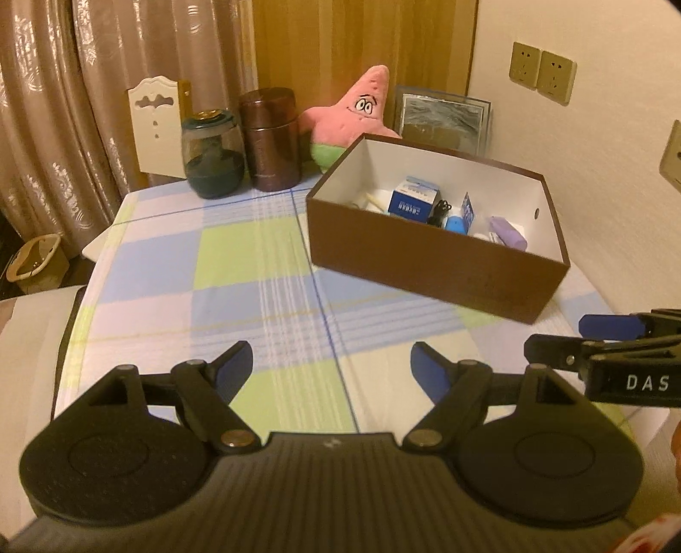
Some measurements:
- the spot at (371, 458) depth (from camera): 2.2 inches
- camera-to-spot at (290, 42) distance: 19.4 inches
- Distance (the spot at (594, 224), the spot at (448, 500)): 22.8 inches
- farther from lens, the spot at (448, 500) or the spot at (327, 97): the spot at (327, 97)
